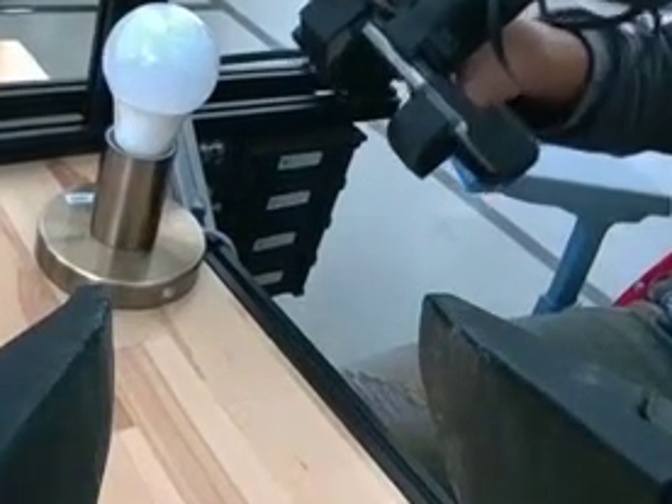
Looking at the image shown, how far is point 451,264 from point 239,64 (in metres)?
1.464

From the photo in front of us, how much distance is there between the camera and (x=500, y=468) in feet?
0.296

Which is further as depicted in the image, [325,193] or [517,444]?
[325,193]

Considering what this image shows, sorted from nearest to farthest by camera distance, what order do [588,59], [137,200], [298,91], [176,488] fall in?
[176,488] → [137,200] → [588,59] → [298,91]

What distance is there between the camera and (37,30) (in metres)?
2.409

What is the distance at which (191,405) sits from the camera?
37.7 centimetres

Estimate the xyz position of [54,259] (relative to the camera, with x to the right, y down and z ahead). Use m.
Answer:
(-0.150, 0.004, 0.405)

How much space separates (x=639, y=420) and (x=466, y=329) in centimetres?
2.4

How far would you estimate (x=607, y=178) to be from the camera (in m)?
0.892

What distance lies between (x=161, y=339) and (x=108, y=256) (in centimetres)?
5.4

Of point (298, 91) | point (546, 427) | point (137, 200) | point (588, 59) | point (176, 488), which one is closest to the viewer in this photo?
point (546, 427)

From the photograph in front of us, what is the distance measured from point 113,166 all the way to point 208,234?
0.093 m

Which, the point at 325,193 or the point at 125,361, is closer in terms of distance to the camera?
the point at 125,361

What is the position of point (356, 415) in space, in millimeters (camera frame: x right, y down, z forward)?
(8, 80, 404)

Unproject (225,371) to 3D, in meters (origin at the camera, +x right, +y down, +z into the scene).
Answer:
(-0.057, 0.060, 0.402)

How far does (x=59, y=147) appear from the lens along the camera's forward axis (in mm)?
498

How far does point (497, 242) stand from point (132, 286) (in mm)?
1901

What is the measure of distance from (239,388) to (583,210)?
595 millimetres

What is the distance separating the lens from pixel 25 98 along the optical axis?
51.2 cm

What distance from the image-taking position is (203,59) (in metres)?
0.368

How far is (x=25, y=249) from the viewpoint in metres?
0.424

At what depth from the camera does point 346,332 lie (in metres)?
1.731

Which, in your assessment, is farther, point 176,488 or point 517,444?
point 176,488
